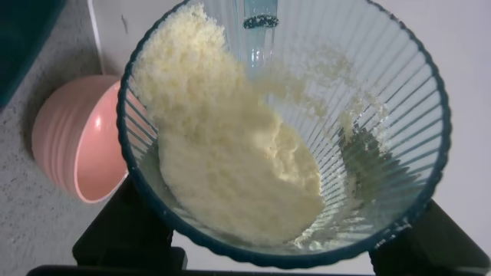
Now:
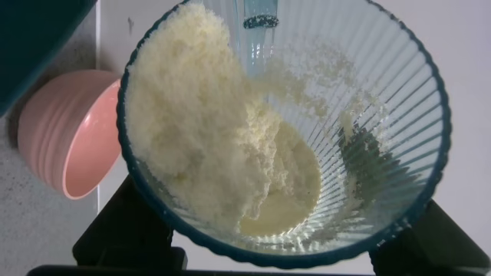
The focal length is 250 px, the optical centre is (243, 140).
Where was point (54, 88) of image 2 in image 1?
[57, 97]
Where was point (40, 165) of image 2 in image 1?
[53, 171]
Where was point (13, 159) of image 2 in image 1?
[34, 167]
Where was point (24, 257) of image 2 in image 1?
[63, 252]
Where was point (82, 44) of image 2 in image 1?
[82, 50]
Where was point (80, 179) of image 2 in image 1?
[98, 180]
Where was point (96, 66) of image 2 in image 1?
[101, 69]
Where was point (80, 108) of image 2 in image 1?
[80, 114]
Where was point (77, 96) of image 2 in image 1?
[77, 102]
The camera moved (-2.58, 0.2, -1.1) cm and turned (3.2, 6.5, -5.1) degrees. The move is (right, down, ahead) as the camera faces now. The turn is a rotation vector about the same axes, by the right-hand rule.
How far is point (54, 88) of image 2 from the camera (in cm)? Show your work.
In image 1: (57, 97)
Lens distortion: small
Without the rotation = (57, 97) rotated by (-3.2, -6.5, 5.1) degrees = (16, 89)
Shift in x = 16 − 54 = -38 px
Pixels from centre = 16 − 243 = -227 px
Depth = (focal length × move right − pixels from centre × move ahead) ÷ shift = (250 × (-2.58) − (-227) × (-1.1)) ÷ (-38) = (-645 − 249.7) ÷ (-38) = -894.7 ÷ (-38) = 23.5 cm
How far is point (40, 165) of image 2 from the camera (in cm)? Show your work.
In image 1: (53, 171)
Lens distortion: small
Without the rotation = (53, 171) rotated by (-3.2, -6.5, 5.1) degrees = (-1, 169)
Shift in x = -1 − 40 = -41 px
Pixels from centre = -1 − 243 = -244 px
Depth = (focal length × move right − pixels from centre × move ahead) ÷ shift = (250 × (-2.58) − (-244) × (-1.1)) ÷ (-41) = (-645 − 268.4) ÷ (-41) = -913.4 ÷ (-41) = 22.3 cm
